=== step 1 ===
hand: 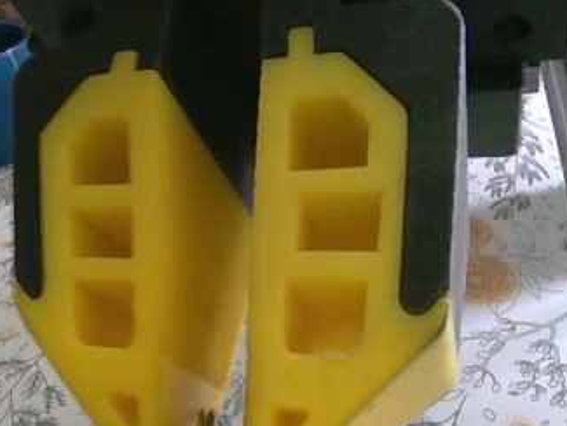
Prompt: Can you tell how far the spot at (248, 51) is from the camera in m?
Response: 0.125

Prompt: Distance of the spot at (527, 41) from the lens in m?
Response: 0.124

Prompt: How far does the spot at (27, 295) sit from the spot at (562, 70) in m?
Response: 0.537

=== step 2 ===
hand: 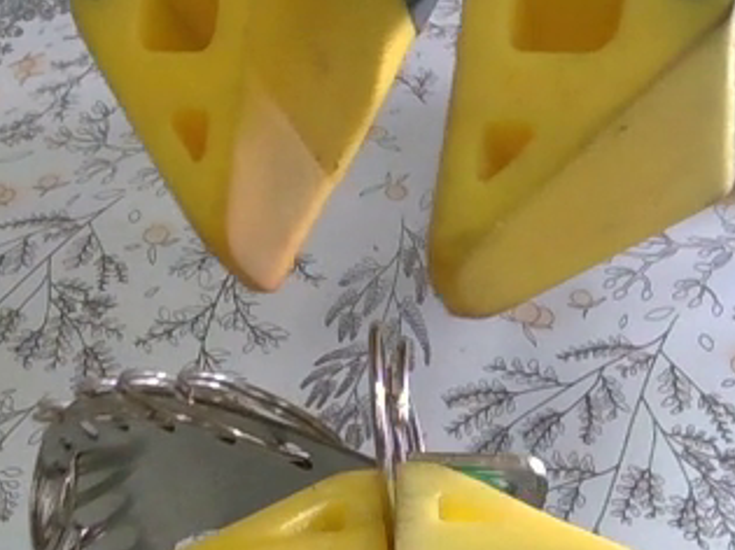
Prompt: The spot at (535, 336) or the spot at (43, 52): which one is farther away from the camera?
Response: spot at (43, 52)

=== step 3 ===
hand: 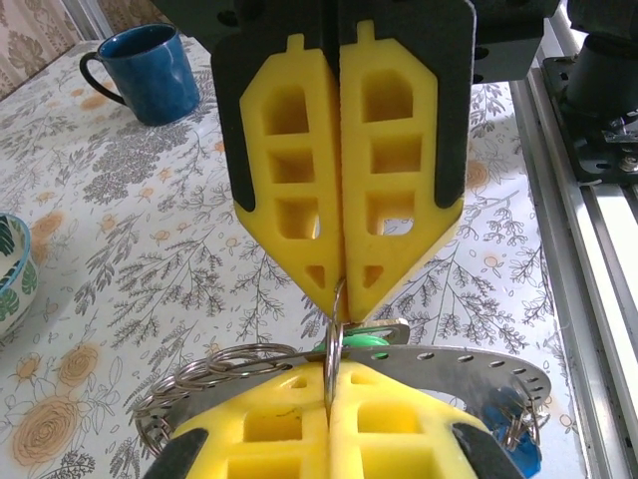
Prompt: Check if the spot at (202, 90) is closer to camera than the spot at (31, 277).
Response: no

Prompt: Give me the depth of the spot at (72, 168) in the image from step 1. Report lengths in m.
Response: 0.102

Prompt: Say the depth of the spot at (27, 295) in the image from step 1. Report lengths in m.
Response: 0.100

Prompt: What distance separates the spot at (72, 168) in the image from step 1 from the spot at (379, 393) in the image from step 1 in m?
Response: 0.055

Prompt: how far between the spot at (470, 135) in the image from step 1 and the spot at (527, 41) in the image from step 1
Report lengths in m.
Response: 0.022

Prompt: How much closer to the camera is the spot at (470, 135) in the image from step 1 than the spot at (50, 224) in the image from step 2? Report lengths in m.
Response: 0.190

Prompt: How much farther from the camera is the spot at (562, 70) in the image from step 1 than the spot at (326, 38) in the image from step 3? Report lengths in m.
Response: 0.476

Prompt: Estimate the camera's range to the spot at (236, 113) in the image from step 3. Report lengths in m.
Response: 0.088

